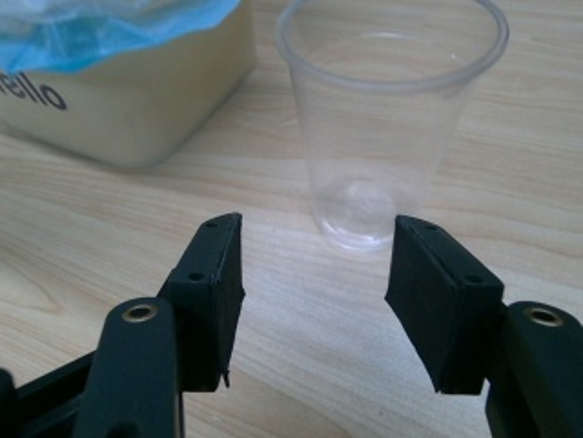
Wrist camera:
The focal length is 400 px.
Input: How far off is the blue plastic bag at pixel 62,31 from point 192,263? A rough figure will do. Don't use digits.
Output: eleven centimetres
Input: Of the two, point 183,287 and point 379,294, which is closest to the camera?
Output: point 183,287
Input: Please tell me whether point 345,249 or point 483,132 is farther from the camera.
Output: point 483,132
